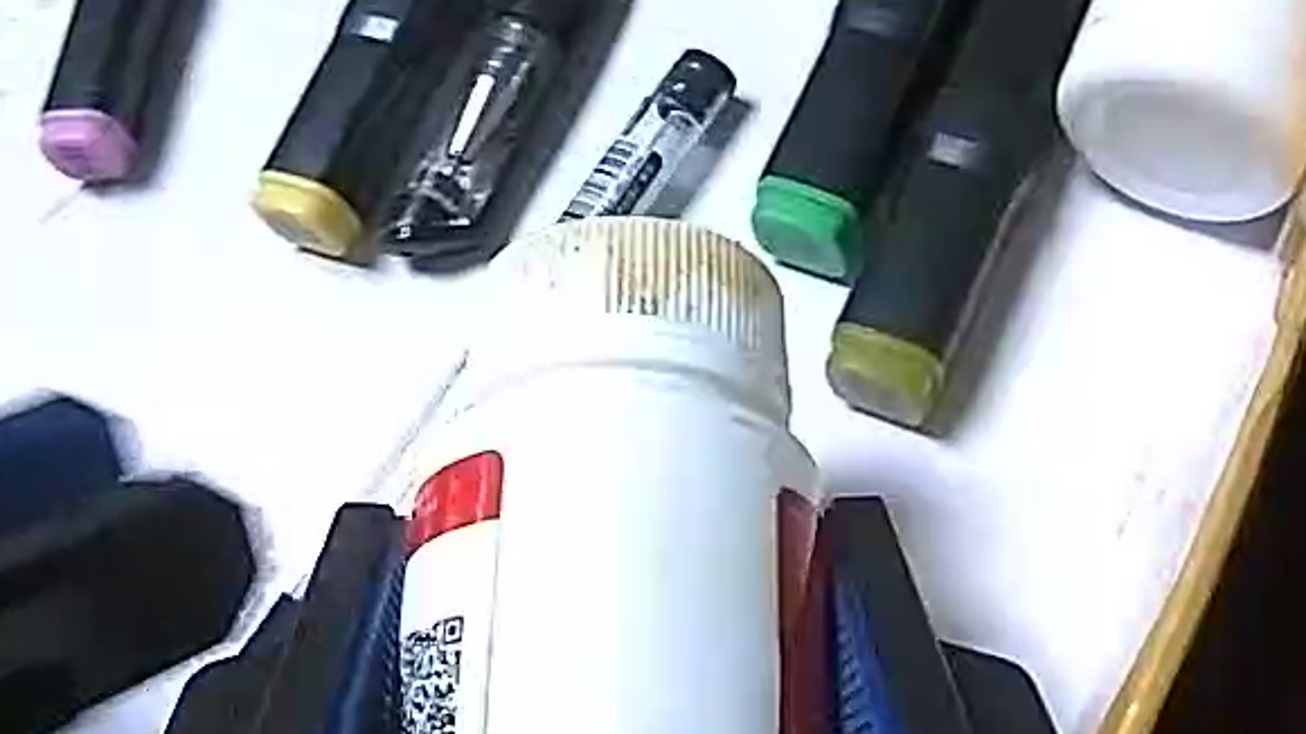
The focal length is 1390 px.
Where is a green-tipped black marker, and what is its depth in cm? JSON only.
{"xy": [874, 70], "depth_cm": 15.9}
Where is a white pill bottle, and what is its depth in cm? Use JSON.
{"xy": [611, 669], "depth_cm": 9.1}
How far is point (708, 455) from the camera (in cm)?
10.3
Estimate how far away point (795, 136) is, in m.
0.158
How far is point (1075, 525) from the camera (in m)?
0.139
